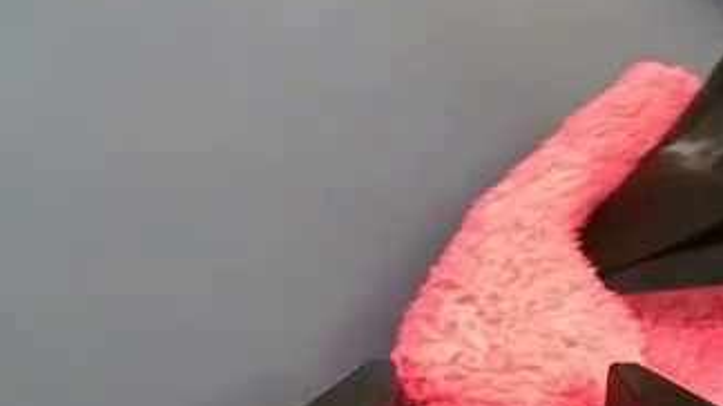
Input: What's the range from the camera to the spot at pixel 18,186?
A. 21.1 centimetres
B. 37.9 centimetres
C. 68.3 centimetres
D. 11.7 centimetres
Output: D. 11.7 centimetres
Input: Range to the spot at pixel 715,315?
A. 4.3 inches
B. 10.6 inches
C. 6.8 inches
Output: C. 6.8 inches
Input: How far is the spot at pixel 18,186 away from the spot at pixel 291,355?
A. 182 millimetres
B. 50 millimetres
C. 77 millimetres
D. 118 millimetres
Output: B. 50 millimetres
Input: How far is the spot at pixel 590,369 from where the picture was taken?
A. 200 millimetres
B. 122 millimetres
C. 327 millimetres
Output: B. 122 millimetres
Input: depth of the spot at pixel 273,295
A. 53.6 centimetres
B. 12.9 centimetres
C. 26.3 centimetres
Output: B. 12.9 centimetres
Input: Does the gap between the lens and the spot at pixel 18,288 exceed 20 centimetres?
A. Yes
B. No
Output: B. No
